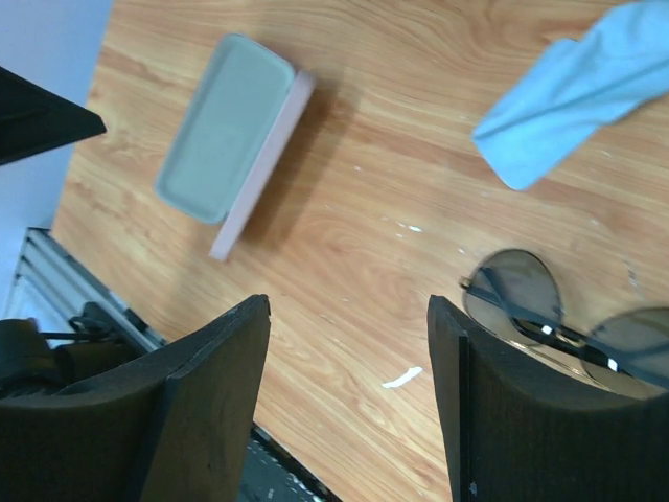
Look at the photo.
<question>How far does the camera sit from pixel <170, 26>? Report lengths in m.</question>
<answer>Its depth is about 0.512 meters.</answer>
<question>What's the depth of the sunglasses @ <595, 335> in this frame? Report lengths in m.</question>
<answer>The depth is 0.247 meters.</answer>
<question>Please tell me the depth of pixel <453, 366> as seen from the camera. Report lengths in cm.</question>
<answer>Depth: 10.4 centimeters.</answer>
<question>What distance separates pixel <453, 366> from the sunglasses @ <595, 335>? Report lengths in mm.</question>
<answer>It comes to 188 millimeters.</answer>
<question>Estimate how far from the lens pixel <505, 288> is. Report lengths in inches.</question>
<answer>10.6 inches or so.</answer>
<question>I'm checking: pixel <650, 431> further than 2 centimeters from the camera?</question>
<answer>Yes</answer>
